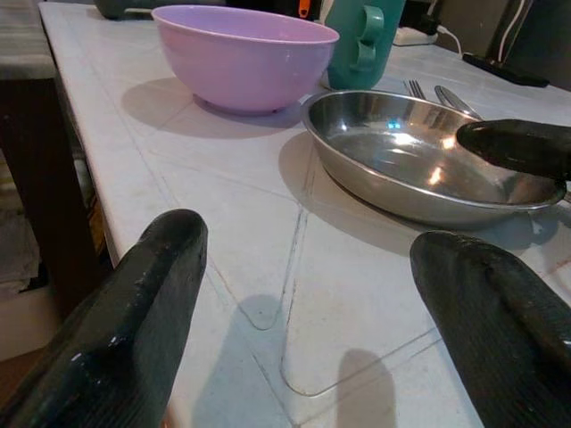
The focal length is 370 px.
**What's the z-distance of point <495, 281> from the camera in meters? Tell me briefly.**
0.069 m.

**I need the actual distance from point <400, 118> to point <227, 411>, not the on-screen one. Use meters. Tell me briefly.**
About 0.244 m.

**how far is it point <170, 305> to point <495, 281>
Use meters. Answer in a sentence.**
It comes to 0.063 m.

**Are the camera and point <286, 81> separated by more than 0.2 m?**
Yep.

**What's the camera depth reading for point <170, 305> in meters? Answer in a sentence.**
It's roughly 0.072 m from the lens.

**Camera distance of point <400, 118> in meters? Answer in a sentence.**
It's 0.284 m away.

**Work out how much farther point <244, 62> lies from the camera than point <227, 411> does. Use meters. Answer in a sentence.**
It's 0.129 m farther away.

